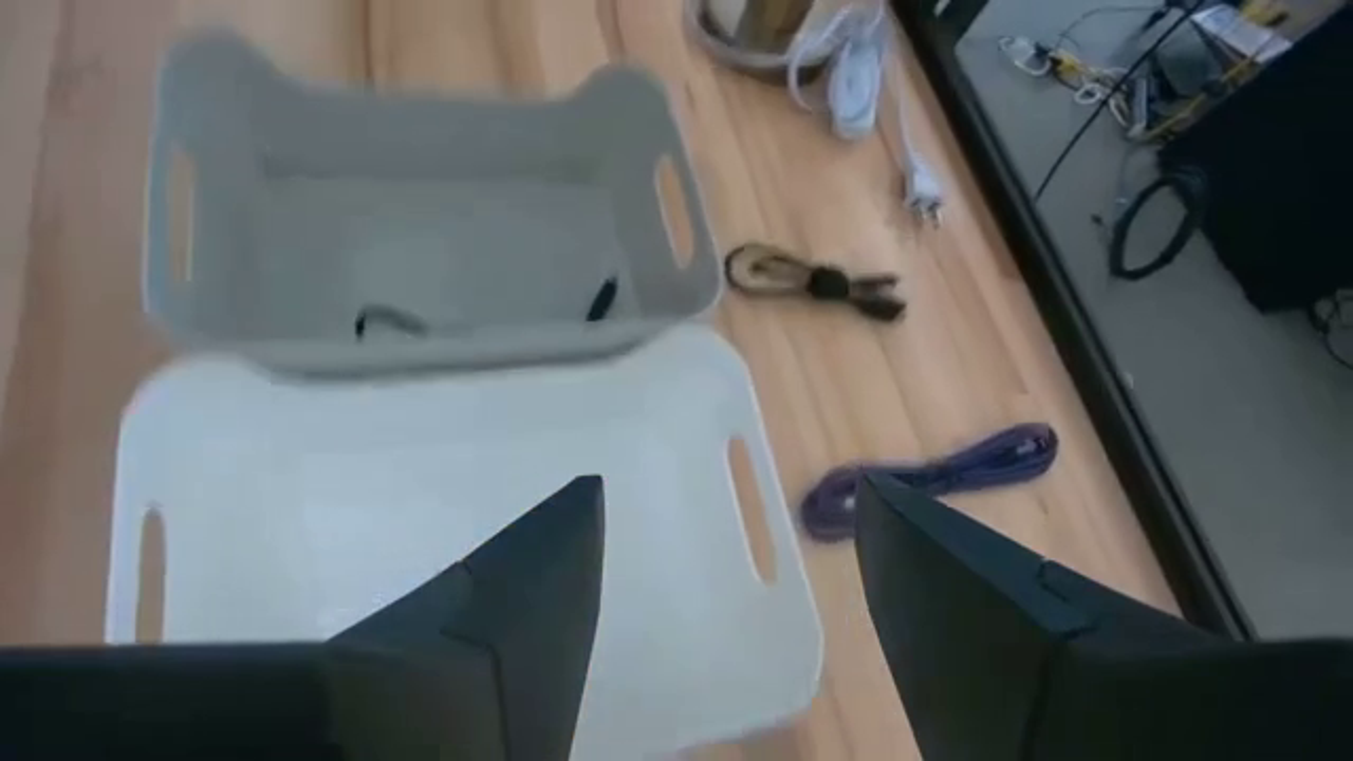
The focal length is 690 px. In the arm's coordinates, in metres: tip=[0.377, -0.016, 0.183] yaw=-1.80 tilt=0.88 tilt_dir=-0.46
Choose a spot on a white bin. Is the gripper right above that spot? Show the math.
White bin: pixel (425, 531)
Spot straight below the gripper: (570, 647)
Error right in the image ≈ -0.060 m
Error up in the image ≈ 0.041 m
Image right, in the arm's axes = (cos(yaw), sin(yaw)) = (cos(-1.80), sin(-1.80)) = (-0.227, -0.974)
Image up, in the arm's axes = (-sin(yaw), cos(yaw)) = (0.974, -0.227)
Move = error right × image right + error up × image up = -0.060 × (-0.227, -0.974) + 0.041 × (0.974, -0.227) = (0.054, 0.049) m
Goal = tip + move = (0.377, -0.016) + (0.054, 0.049) = (0.431, 0.033) m
Length of the move = √(0.054² + 0.049²) = 0.073 m
Lined up (within 0.02 m)? 0.073 ≥ 0.02, so no
